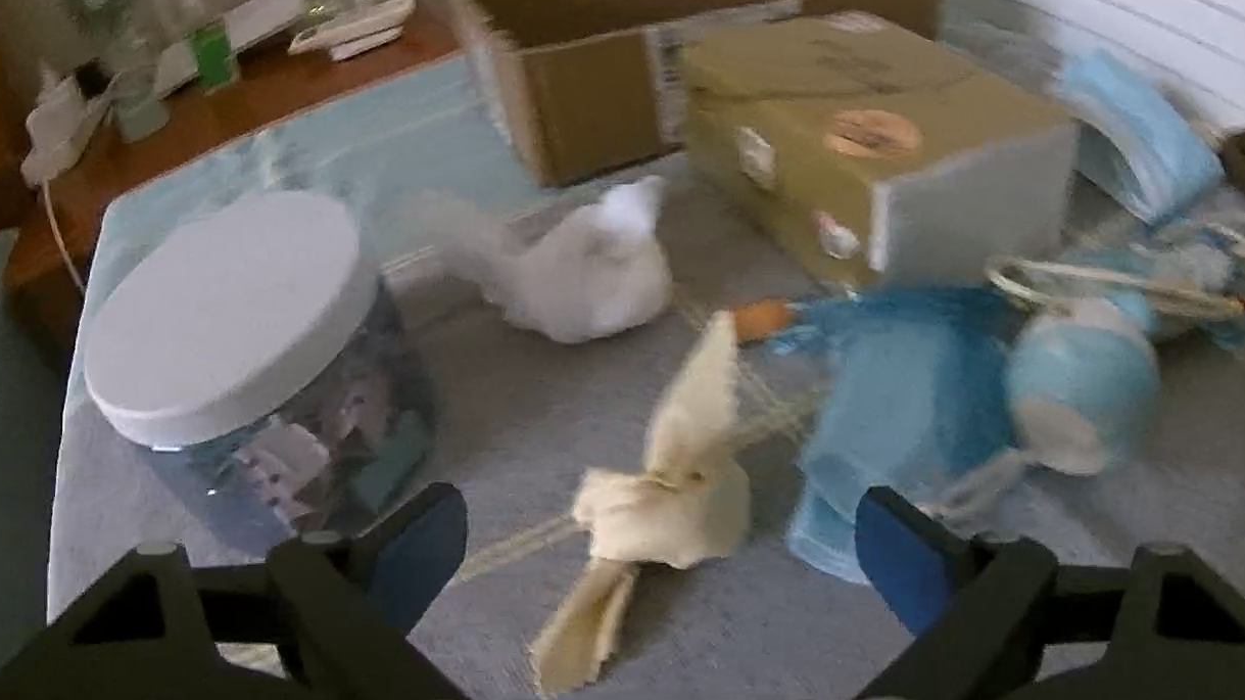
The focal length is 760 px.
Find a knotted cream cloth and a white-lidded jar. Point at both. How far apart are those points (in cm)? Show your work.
Knotted cream cloth: pixel (680, 513), depth ≈ 18.3 cm
White-lidded jar: pixel (254, 356), depth ≈ 17.3 cm
Difference across the image ≈ 11.4 cm
Depth difference = 18.3 - 17.3 = 1.0 cm
Distance = √(difference across the image² + depth difference²) = √(11.4² + 1.0²) = 11.4 cm
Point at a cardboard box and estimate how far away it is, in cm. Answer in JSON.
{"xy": [873, 148], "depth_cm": 22.5}
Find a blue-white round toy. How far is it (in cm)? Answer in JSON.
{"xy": [1083, 374], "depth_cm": 17.5}
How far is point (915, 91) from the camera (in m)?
0.252
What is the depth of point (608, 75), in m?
0.311
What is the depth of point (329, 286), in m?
0.189
